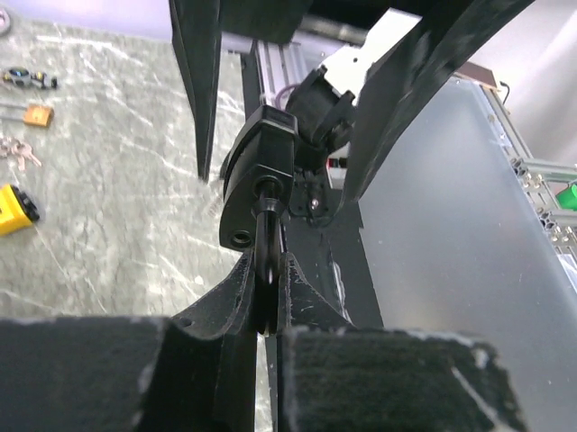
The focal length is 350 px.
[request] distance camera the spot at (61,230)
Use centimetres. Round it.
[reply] 40 cm
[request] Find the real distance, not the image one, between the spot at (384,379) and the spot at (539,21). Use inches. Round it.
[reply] 44 in
